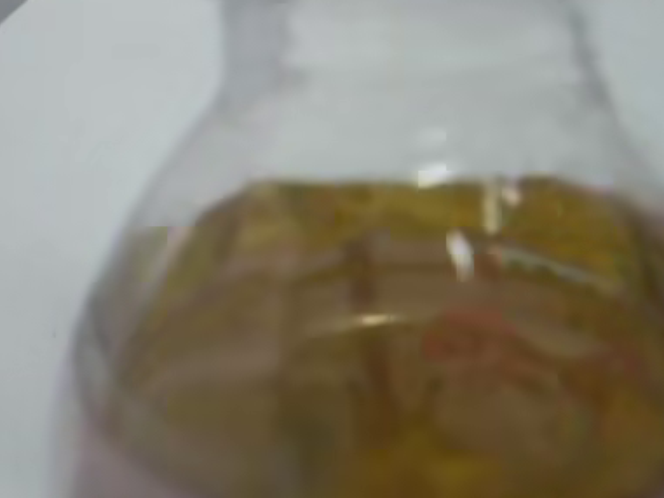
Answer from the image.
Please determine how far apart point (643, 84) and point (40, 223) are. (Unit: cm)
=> 24.1cm
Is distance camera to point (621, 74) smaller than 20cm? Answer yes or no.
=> no
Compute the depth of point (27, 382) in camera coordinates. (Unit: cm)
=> 30.7cm
